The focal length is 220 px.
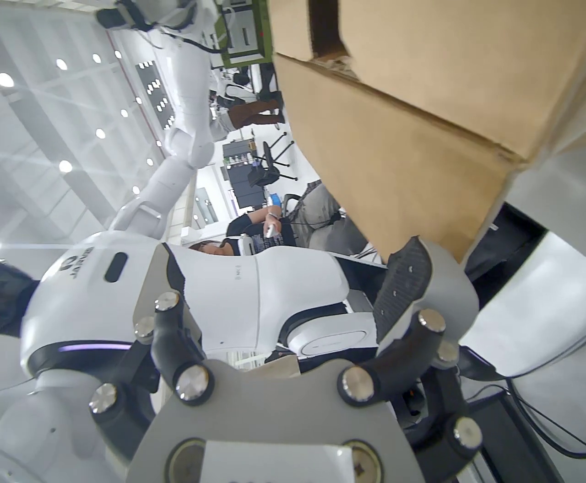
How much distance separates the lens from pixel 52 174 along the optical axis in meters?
3.59

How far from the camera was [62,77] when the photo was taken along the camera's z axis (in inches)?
148.17

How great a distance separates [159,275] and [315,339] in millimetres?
438

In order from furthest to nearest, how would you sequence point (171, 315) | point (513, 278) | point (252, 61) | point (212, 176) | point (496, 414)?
1. point (212, 176)
2. point (252, 61)
3. point (496, 414)
4. point (513, 278)
5. point (171, 315)

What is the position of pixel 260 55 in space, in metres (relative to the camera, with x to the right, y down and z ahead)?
(-0.225, -1.366, 1.631)

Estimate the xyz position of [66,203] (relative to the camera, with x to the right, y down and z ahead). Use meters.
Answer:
(-4.150, -0.526, 3.787)

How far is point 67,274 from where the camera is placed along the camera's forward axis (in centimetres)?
33.9

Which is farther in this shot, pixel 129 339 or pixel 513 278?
pixel 513 278

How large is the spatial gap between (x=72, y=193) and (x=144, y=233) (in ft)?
16.72

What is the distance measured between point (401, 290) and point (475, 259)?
0.68m

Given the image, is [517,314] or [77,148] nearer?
[517,314]

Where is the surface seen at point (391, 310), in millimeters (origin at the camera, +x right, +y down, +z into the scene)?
(41, 32, 86)

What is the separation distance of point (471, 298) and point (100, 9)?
0.42 meters

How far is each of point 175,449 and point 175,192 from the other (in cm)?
67.3

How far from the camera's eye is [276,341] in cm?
46.0

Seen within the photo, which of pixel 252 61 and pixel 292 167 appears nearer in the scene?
pixel 252 61

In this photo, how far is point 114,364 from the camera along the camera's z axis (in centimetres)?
34.1

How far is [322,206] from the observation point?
1.08m

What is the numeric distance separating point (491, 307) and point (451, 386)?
0.63m

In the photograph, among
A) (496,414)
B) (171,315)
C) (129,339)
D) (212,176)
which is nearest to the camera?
(171,315)

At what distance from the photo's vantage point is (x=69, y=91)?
390.5cm

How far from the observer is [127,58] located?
505.9cm

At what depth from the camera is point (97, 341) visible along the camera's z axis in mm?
320
